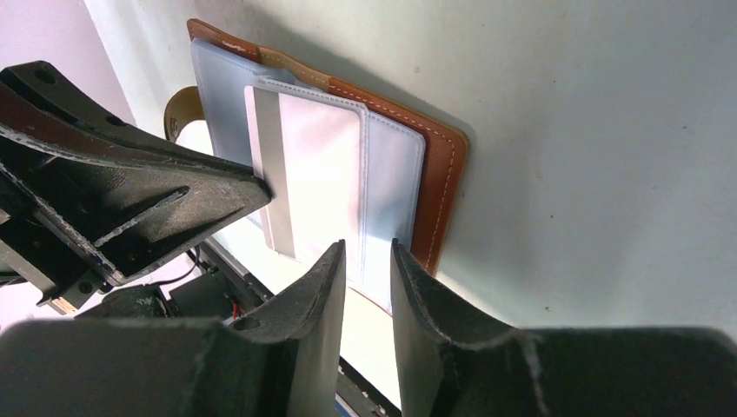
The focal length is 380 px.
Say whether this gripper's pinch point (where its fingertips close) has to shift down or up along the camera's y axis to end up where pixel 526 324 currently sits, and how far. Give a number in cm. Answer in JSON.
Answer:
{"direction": "down", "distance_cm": 2.1}

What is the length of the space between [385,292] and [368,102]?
0.086m

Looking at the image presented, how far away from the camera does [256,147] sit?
0.166 m

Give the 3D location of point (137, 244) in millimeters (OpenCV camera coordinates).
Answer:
(-112, 17, 178)

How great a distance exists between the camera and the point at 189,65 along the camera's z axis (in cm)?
27.1

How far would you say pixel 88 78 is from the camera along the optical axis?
54.3cm

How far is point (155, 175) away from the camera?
0.535ft

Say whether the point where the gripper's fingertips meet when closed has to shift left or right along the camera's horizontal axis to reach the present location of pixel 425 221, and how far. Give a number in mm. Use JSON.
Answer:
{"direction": "right", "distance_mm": 21}

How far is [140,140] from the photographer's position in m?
0.169

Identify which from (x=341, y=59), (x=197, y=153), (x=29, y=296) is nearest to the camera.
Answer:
(x=341, y=59)

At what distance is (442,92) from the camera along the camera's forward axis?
0.110m

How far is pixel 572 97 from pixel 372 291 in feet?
0.398

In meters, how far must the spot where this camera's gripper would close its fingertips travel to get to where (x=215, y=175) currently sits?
0.076

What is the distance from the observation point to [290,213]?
0.179 metres

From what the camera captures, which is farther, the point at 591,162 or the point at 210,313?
the point at 210,313

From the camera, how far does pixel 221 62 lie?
16.5 cm

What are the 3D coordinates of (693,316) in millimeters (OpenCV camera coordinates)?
(71, 24, 82)

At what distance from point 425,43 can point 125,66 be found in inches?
19.19

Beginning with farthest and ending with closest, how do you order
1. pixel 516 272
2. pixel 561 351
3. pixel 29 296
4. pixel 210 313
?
pixel 29 296, pixel 210 313, pixel 516 272, pixel 561 351

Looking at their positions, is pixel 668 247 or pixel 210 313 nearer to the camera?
pixel 668 247

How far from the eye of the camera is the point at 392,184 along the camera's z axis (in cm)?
13.4

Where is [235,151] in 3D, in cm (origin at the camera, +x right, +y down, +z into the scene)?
(-7.2, -3.0, 19.6)

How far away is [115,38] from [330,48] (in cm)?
43.5

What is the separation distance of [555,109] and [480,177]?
30 mm

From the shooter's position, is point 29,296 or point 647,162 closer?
point 647,162

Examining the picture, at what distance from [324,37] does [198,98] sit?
0.105 metres

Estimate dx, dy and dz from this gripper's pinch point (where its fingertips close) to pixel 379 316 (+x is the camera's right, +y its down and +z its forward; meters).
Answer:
(0.006, 0.040, 0.049)
